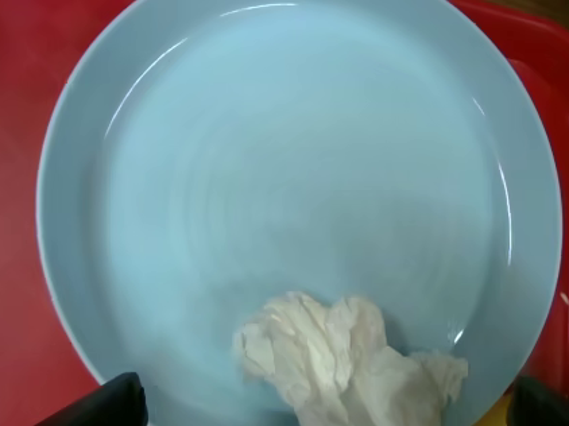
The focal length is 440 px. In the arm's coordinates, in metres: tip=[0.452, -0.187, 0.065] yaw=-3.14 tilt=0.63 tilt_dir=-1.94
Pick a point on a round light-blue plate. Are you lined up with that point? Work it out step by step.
Round light-blue plate: at (236, 173)
Going straight down, the gripper lands at: (295, 368)
Offset right in the image ≈ -0.019 m
Offset up in the image ≈ 0.066 m
Image right, in the arm's axes = (cos(yaw), sin(yaw)) = (cos(-3.14), sin(-3.14)) = (-1.000, -0.002)
Image up, in the arm's axes = (-sin(yaw), cos(yaw)) = (0.002, -1.000)
Move = offset right × image right + offset up × image up = -0.019 × (-1.000, -0.002) + 0.066 × (0.002, -1.000) = (0.019, -0.066) m
New position = tip + move = (0.452, -0.187) + (0.019, -0.066) = (0.471, -0.253) m
Length of the move = √(0.019² + (-0.066)²) = 0.069 m
Lined up (within 0.02 m)? 0.069 ≥ 0.02, so no
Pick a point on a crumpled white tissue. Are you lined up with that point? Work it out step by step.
Crumpled white tissue: at (351, 382)
Going straight down, the gripper lands at: (295, 368)
Offset right in the image ≈ 0.016 m
Offset up in the image ≈ -0.004 m
Image right, in the arm's axes = (cos(yaw), sin(yaw)) = (cos(-3.14), sin(-3.14)) = (-1.000, -0.002)
Image up, in the arm's axes = (-sin(yaw), cos(yaw)) = (0.002, -1.000)
Move = offset right × image right + offset up × image up = 0.016 × (-1.000, -0.002) + (-0.004) × (0.002, -1.000) = (-0.016, 0.004) m
New position = tip + move = (0.452, -0.187) + (-0.016, 0.004) = (0.436, -0.183) m
Length of the move = √((-0.016)² + 0.004²) = 0.016 m
Lined up (within 0.02 m)? 0.016 < 0.02, so yes
